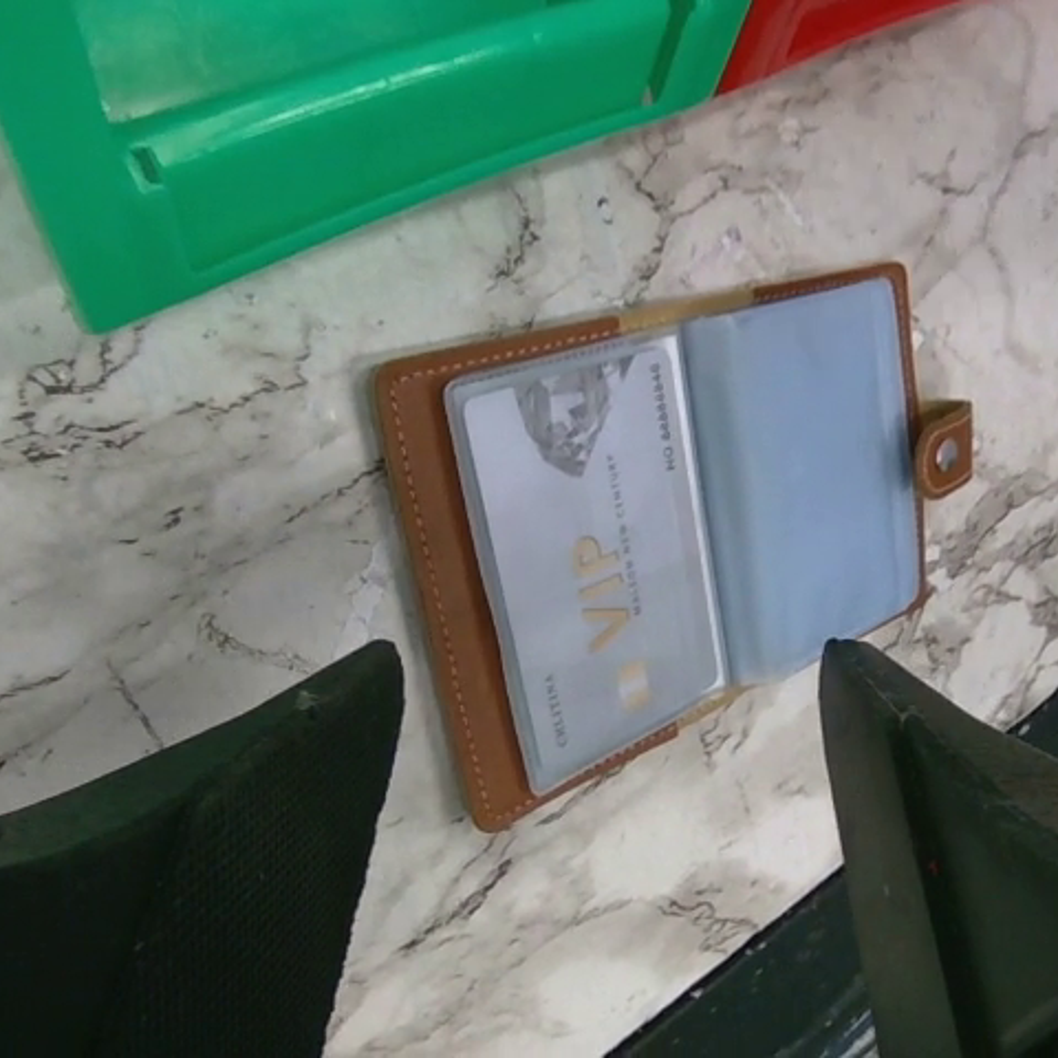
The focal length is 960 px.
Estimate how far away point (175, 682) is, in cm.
17.3
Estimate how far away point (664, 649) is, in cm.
23.0
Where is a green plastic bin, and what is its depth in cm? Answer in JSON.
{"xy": [230, 126], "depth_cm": 12.2}
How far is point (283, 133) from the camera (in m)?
0.13
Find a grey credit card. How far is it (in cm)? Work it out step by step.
Position in the image: (574, 435)
Edge pixels: (560, 358), (636, 739)
Apparent size = sqrt((636 - 560)^2 + (739 - 358)^2) = 389 px
Physical size ≈ 9.1 cm
Distance from the camera = focal length * physical size / apparent size = 960 * 9.1 / 389 = 22.5 cm
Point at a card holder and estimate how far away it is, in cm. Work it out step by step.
Position in the image: (825, 450)
Edge pixels: (648, 308), (734, 688)
Apparent size = sqrt((734 - 648)^2 + (688 - 308)^2) = 390 px
Physical size ≈ 9.8 cm
Distance from the camera = focal length * physical size / apparent size = 960 * 9.8 / 390 = 24.1 cm
